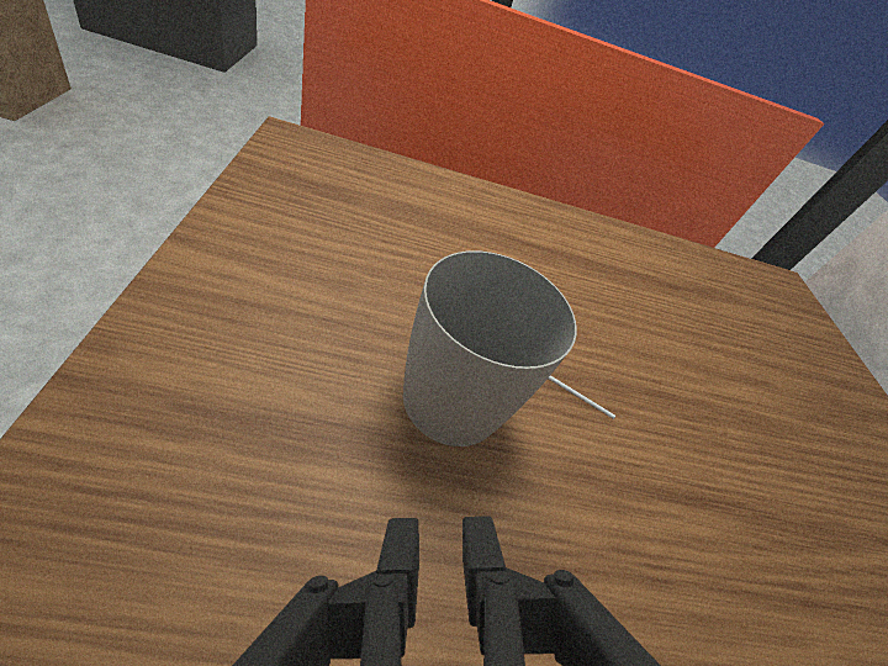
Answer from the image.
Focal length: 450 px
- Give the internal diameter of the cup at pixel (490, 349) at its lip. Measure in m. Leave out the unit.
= 0.09
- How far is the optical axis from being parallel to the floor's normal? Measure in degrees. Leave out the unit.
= 44
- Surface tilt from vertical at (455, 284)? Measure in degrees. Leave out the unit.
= 3
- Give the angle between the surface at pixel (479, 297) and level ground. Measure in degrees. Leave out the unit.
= 86
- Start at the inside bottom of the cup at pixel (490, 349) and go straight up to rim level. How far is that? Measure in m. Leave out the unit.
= 0.09
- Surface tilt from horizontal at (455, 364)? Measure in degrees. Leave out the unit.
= 89
